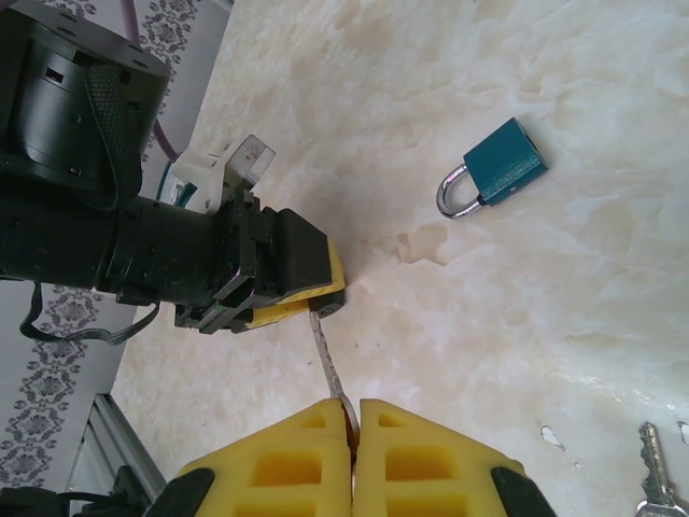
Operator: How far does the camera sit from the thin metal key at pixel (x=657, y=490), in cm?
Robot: 16 cm.
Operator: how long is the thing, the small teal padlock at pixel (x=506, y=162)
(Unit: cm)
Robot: 6 cm.
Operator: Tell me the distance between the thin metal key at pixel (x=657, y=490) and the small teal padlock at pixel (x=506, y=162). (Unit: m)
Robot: 0.16 m.
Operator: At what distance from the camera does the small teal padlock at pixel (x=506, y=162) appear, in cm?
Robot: 22 cm.
